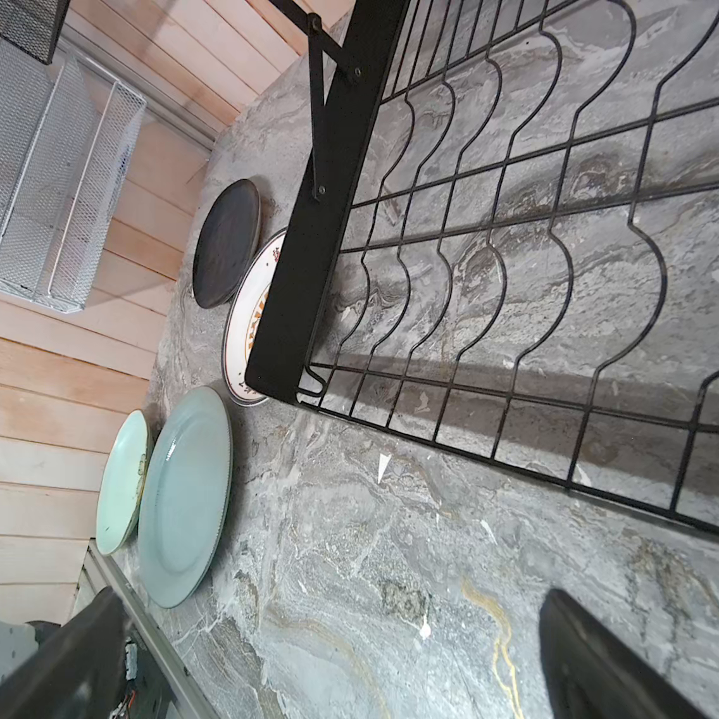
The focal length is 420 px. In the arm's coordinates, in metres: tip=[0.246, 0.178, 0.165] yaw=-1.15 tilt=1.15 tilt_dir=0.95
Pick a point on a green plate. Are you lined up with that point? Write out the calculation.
Green plate: pixel (183, 507)
Where the gripper would land, going straight down: (582, 600)
Offset right in the picture ≈ -0.408 m
Offset up in the picture ≈ 0.086 m
Picture right, in the arm's axes = (cos(yaw), sin(yaw)) = (cos(-1.15), sin(-1.15)) = (0.408, -0.913)
Picture up, in the arm's axes = (-sin(yaw), cos(yaw)) = (0.913, 0.408)
Move = offset right · picture right + offset up · picture up = -0.408 · (0.408, -0.913) + 0.086 · (0.913, 0.408) = (-0.088, 0.408) m
Goal = tip + move = (0.246, 0.178) + (-0.088, 0.408) = (0.158, 0.586) m
Length of the move = √((-0.088)² + 0.408²) = 0.417 m
Lined up (within 0.02 m)? 0.417 ≥ 0.02, so no
